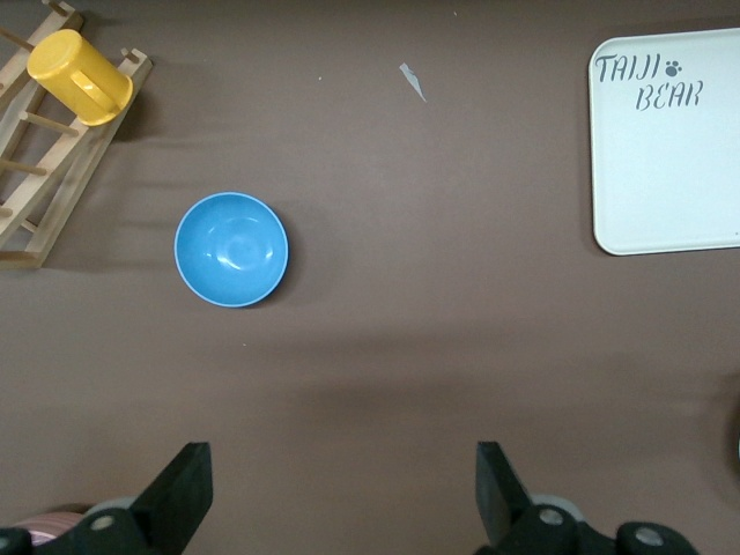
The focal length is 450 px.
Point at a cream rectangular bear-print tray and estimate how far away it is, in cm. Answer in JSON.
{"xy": [672, 172], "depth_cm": 55.5}
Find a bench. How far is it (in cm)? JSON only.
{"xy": [404, 369], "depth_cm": 58.2}
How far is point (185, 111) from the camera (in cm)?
55.8
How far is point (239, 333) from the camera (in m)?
0.581
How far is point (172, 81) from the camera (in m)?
0.555
